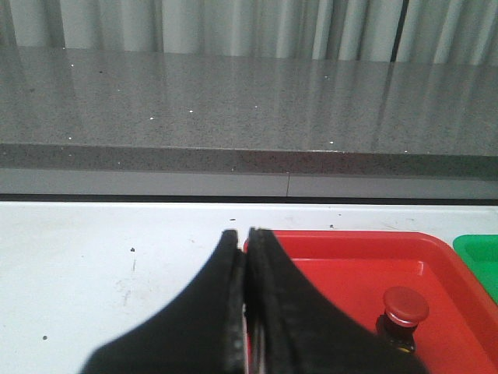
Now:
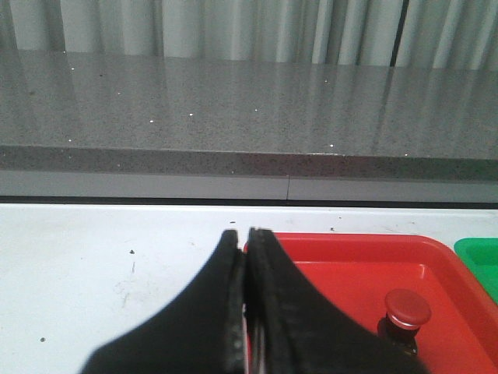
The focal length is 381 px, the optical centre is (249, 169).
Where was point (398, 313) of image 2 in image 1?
[397, 311]
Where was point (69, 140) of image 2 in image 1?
[69, 138]
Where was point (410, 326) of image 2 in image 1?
[408, 323]
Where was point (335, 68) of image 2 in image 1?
[336, 63]
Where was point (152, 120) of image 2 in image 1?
[152, 117]
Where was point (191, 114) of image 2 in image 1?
[191, 111]
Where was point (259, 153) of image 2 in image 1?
[259, 150]
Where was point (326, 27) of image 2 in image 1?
[326, 23]
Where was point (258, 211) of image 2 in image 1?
[258, 208]
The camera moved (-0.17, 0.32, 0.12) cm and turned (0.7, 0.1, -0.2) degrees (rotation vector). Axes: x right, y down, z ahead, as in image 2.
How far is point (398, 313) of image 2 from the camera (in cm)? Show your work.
In image 1: (397, 311)
Lens distortion: small
Corrected for the turn = (397, 311) rotated by (-0.7, -0.1, 0.2) degrees = (396, 317)
Disparity in y = 317 - 313 = 4 px, too small to triangulate
Depth ≈ 32.4 cm
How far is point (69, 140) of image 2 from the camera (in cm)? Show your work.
In image 1: (69, 138)
Lens distortion: small
Corrected for the turn = (69, 138) rotated by (-0.7, -0.1, 0.2) degrees = (68, 142)
Disparity in y = 142 - 140 = 2 px, too small to triangulate
Depth ≈ 56.2 cm
